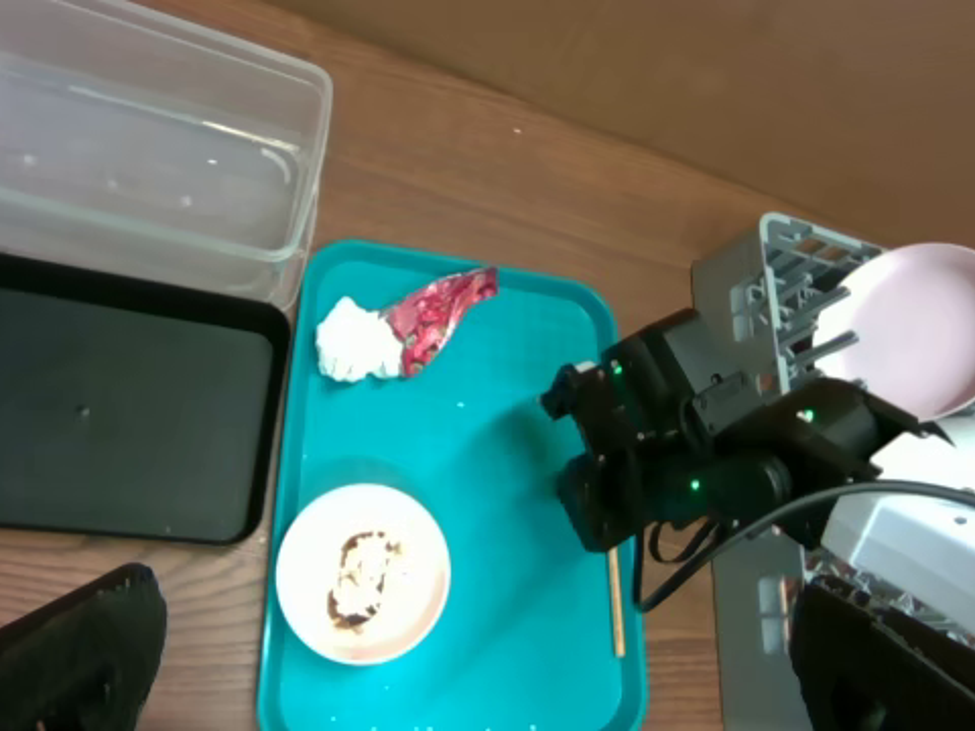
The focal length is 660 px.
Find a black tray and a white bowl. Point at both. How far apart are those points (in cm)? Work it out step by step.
Black tray: at (57, 392), depth ≈ 47.2 cm
White bowl: at (360, 508), depth ≈ 48.2 cm
Offset across the image ≈ 23.3 cm
Depth offset = 48.2 - 47.2 = 1.0 cm
Total distance = √(offset across the image² + depth offset²) = √(23.3² + 1.0²) = 23.3 cm
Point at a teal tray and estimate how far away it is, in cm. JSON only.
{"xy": [445, 435], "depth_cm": 56.5}
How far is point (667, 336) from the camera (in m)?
0.39
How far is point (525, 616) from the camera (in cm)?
53.4
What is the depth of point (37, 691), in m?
0.07
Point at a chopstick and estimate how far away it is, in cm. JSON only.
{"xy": [616, 628], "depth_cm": 55.5}
